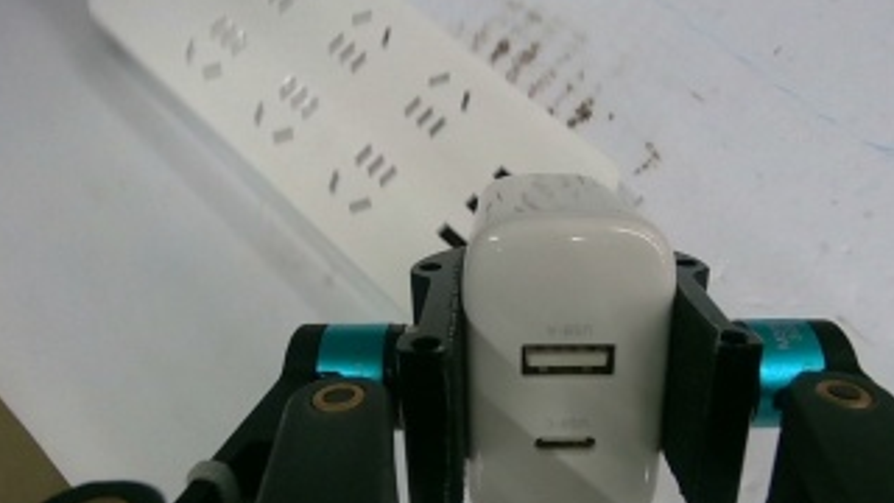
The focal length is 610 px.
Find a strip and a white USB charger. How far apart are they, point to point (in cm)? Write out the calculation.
Strip: pixel (322, 90), depth: about 22.5 cm
White USB charger: pixel (571, 370), depth: about 9.5 cm
Gap across the image: about 11.6 cm
Depth gap = 22.5 - 9.5 = 13.0 cm
Total distance = sqrt(gap across the image^2 + depth gap^2) = sqrt(11.6^2 + 13.0^2) = 17.4 cm
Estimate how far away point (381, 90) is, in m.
0.223
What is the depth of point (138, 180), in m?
0.254
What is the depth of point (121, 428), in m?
0.229
